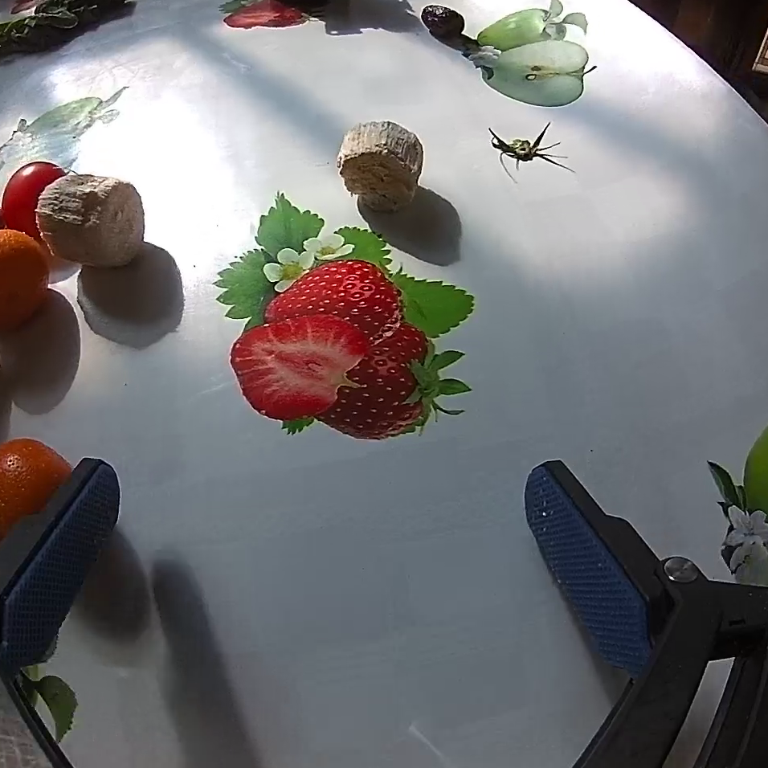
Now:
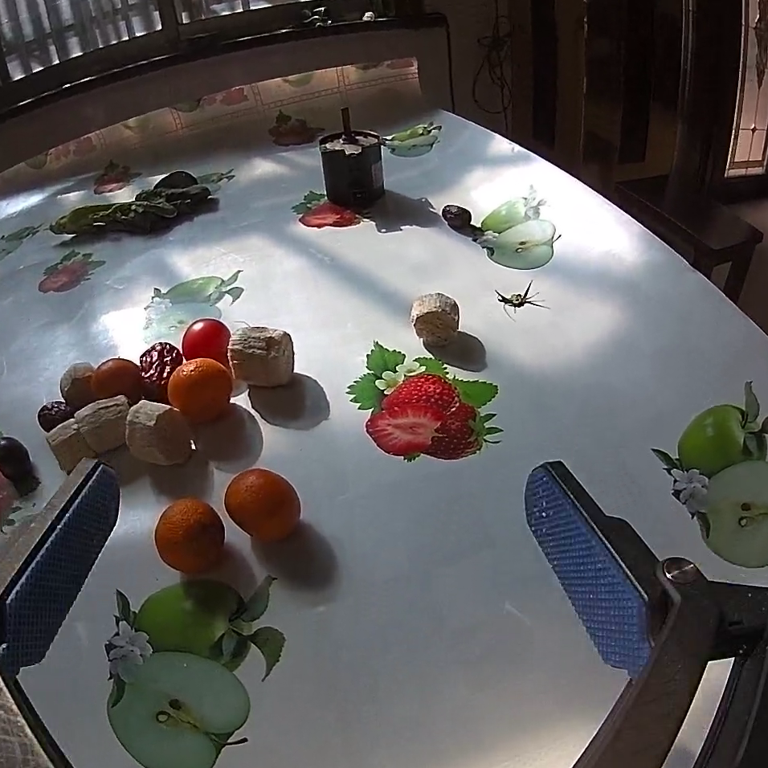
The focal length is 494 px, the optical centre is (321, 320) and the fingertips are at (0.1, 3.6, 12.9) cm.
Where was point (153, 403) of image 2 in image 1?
out of view
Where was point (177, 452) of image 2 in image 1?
out of view
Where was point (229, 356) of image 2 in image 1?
[38, 224]
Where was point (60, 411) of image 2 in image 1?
out of view
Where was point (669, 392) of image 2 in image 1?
[747, 362]
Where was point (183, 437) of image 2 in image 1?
out of view
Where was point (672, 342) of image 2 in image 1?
[760, 277]
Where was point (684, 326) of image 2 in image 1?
out of view
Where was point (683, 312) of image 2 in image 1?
out of view
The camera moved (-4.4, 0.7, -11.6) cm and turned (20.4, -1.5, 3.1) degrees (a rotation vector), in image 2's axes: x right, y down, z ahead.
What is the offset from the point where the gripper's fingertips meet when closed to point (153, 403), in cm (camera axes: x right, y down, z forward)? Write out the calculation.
In image 1: out of view, so can't triangulate
Depth by eye ≈ 24.7 cm
Right of the camera ≈ -8.8 cm
Down from the camera ≈ 4.4 cm
Offset = (right, down, depth) − fingertips = (-8.8, 4.4, 24.7) − (0.1, 3.6, 12.9) = (-8.9, 0.8, 11.8) cm
Between the fingers? no
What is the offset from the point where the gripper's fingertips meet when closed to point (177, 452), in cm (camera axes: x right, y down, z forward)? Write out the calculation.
In image 1: out of view, so can't triangulate
Depth by eye ≈ 24.1 cm
Right of the camera ≈ -7.4 cm
Down from the camera ≈ 6.8 cm
Offset = (right, down, depth) − fingertips = (-7.4, 6.8, 24.1) − (0.1, 3.6, 12.9) = (-7.5, 3.2, 11.2) cm
Between the fingers? no
